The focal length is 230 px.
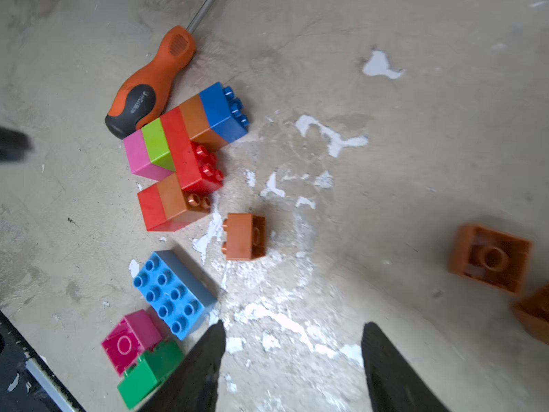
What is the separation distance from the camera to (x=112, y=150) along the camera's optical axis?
25.1 cm

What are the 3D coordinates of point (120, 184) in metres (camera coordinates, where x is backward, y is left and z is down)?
(-0.243, 0.153, -0.020)

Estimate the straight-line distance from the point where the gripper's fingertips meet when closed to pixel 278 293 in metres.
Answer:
0.093

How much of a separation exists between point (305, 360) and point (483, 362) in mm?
119

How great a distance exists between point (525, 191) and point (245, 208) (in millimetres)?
205

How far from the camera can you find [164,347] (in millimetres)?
199

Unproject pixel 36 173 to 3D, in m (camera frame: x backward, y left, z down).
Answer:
(-0.278, 0.265, -0.034)

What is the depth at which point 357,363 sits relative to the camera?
0.165m

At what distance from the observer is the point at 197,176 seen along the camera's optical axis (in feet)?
0.595

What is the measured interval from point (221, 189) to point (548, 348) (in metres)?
0.254

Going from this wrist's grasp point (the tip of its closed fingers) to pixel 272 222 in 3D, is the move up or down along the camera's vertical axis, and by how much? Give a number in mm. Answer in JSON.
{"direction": "up", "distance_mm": 37}

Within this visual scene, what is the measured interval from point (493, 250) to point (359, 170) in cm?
9.6

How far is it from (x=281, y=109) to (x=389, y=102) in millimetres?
89

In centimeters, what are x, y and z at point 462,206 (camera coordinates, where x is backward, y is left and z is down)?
(-15.5, -13.4, 0.0)

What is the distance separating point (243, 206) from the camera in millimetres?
203

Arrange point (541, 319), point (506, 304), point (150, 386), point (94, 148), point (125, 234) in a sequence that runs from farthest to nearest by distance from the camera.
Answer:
1. point (94, 148)
2. point (125, 234)
3. point (150, 386)
4. point (506, 304)
5. point (541, 319)

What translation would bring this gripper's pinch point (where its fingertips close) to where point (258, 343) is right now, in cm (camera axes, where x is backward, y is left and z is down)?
(-9.2, 2.0, 5.3)

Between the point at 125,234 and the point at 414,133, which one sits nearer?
the point at 414,133

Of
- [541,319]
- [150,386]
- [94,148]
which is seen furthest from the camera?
[94,148]

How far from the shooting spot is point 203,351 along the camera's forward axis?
79 millimetres

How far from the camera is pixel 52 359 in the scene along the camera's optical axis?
0.245 meters

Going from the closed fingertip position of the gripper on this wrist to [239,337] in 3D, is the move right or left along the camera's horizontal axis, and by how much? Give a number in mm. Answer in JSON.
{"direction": "left", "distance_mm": 35}

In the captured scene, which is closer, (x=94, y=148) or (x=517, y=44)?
(x=517, y=44)

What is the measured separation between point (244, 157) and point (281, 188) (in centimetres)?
4.3

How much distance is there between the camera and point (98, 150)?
25.6 centimetres

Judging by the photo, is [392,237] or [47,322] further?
[47,322]

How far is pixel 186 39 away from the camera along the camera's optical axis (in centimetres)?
21.6
